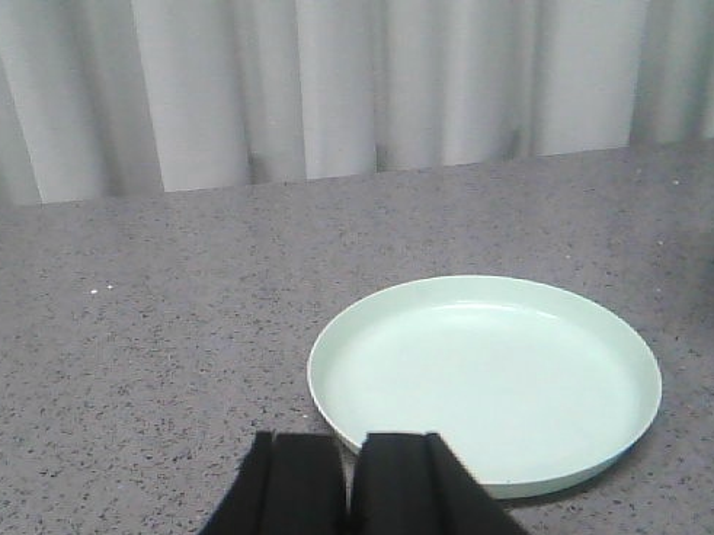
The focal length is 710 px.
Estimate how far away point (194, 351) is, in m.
0.451
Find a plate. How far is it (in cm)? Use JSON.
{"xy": [535, 381], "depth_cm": 39.8}
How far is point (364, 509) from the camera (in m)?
0.095
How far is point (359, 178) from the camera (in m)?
0.696
